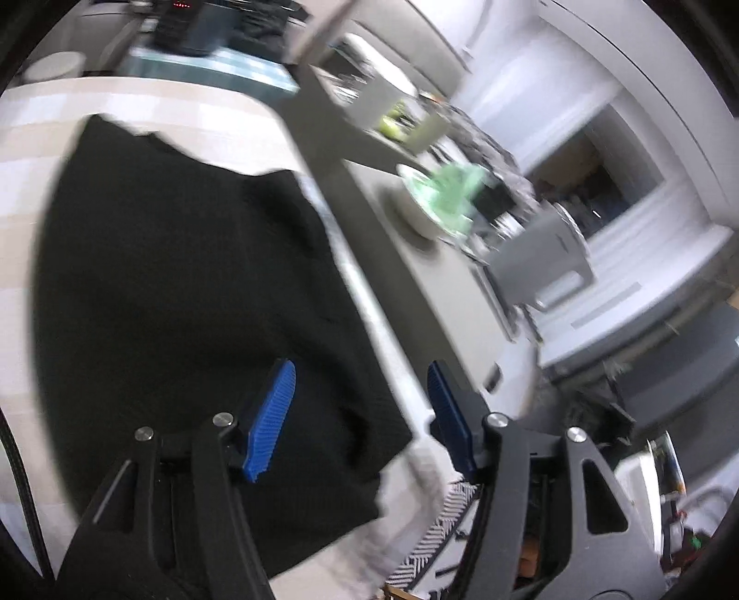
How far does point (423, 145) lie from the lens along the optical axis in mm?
696

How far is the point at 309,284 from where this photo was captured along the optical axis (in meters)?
0.284

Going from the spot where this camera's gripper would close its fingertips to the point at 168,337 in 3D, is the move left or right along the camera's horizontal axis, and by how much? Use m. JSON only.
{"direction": "left", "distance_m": 0.141}

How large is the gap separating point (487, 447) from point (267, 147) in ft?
1.583

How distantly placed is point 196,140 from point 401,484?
52.5 cm

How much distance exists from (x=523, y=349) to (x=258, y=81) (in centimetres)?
272.4

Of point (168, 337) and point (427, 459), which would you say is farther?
point (427, 459)

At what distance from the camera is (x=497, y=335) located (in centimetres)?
48.5

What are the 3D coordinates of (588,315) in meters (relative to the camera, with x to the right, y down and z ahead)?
(2.347, 0.259, 2.259)

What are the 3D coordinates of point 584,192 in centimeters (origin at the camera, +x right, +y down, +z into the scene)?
(289.7, -129.3, 269.7)

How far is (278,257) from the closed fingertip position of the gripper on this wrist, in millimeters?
179

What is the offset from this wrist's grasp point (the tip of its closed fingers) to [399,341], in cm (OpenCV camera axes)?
(5.0, 3.3, 24.8)

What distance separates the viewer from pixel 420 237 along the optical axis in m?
0.445

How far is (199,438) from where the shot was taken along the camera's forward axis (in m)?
0.062

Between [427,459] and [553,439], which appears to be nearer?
[553,439]

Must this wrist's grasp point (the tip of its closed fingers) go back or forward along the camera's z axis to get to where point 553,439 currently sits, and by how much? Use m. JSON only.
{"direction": "back", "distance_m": 0.067}

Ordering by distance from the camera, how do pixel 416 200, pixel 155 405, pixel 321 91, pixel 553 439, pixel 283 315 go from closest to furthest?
1. pixel 553 439
2. pixel 155 405
3. pixel 283 315
4. pixel 416 200
5. pixel 321 91

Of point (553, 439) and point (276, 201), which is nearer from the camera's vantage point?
point (553, 439)

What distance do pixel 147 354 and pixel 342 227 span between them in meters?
0.322

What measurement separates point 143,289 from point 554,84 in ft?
12.745

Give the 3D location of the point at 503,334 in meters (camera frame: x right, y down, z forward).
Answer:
(0.279, 0.086, 0.509)

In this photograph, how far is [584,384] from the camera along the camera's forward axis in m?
1.852

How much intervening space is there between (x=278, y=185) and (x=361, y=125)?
1.317 ft

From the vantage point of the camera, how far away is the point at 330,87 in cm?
64.5

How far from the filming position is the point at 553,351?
2.447m

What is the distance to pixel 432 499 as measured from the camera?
0.938 feet

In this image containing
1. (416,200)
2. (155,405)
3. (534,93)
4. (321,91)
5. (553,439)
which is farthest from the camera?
(534,93)
